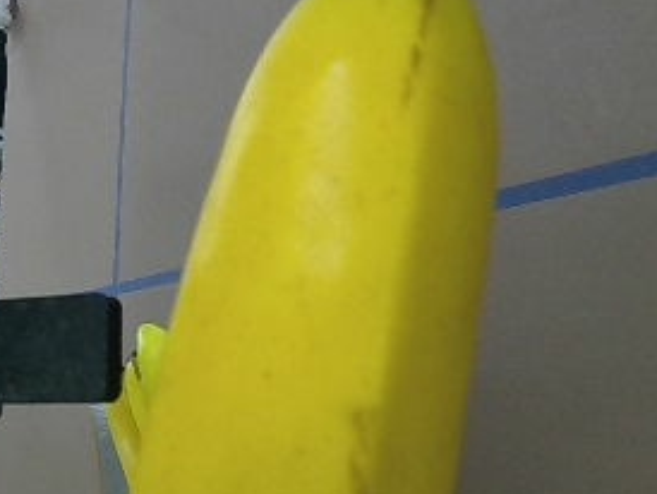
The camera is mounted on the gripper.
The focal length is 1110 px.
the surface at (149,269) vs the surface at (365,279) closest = the surface at (365,279)
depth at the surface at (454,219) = 0.145 metres
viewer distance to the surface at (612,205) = 0.496 metres
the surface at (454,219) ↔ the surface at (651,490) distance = 0.354 metres
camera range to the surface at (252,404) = 0.133 metres
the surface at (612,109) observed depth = 0.501 metres
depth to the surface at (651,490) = 0.465 metres
